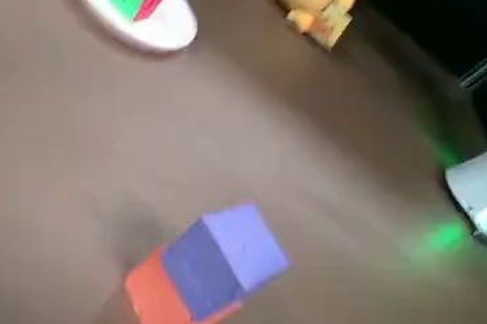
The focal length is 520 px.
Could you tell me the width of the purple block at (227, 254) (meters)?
0.082m.
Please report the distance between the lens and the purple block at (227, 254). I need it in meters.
0.357m.
